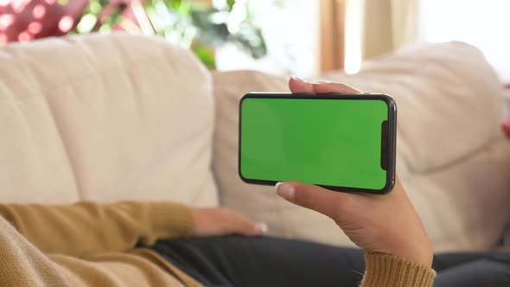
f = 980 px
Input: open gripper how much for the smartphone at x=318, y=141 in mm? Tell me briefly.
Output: 70mm
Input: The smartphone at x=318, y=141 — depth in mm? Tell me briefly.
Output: Looks like 764mm.
